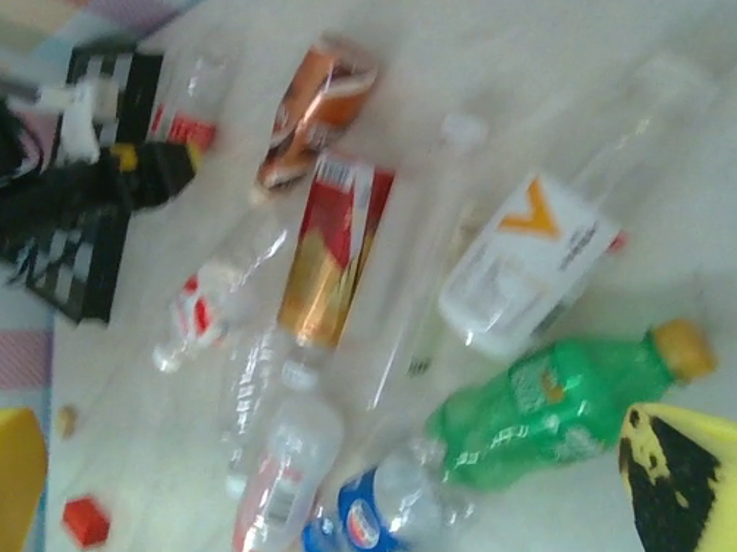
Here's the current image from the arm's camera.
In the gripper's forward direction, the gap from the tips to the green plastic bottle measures 0.157 meters.
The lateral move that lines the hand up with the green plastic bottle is 0.119 meters to the right.
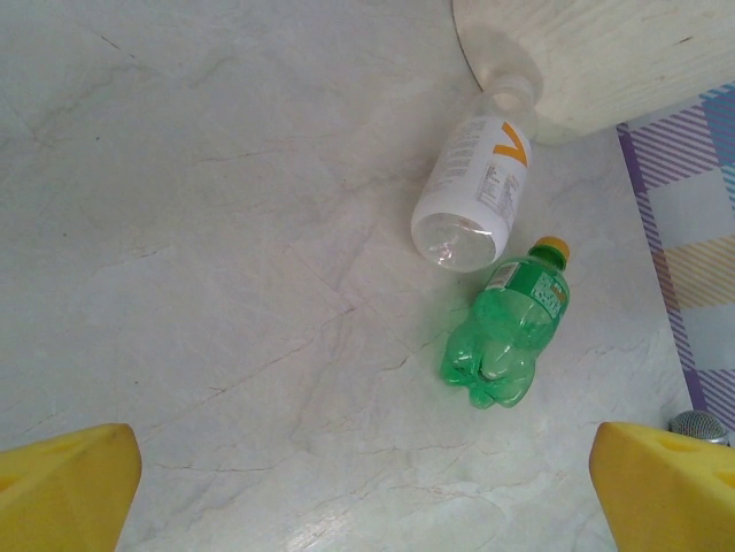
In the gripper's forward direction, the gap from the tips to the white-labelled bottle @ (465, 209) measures 0.203 meters.
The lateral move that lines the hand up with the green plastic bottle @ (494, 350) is 0.085 meters to the right.
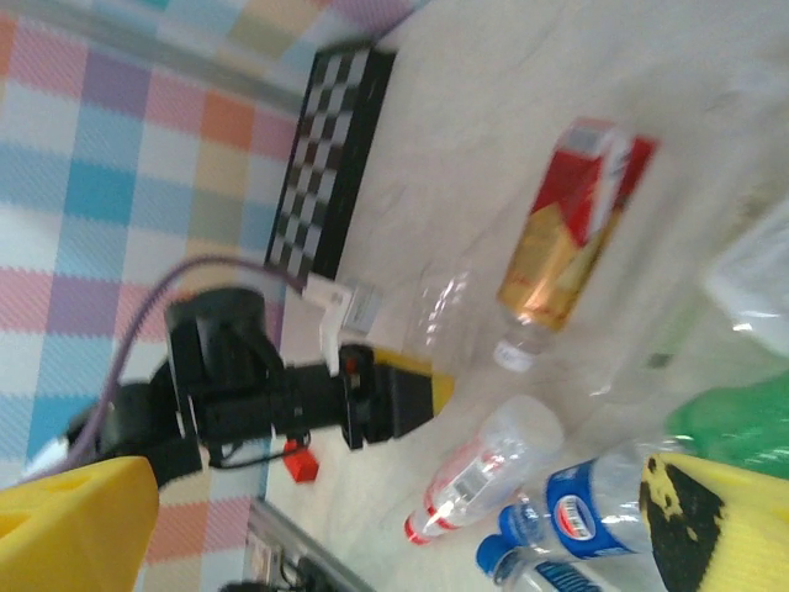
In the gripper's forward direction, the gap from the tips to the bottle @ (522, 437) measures 0.193 meters.
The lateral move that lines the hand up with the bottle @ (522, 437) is 0.091 meters to the right.
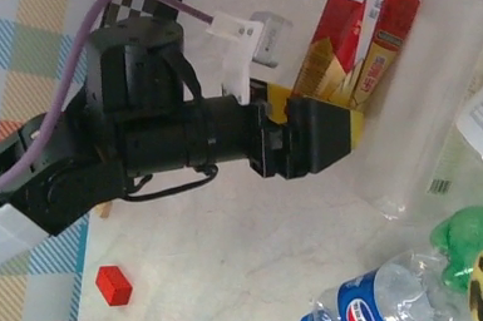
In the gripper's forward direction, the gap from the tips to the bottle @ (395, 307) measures 0.170 meters.
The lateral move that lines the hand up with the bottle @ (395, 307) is 0.121 meters to the right.
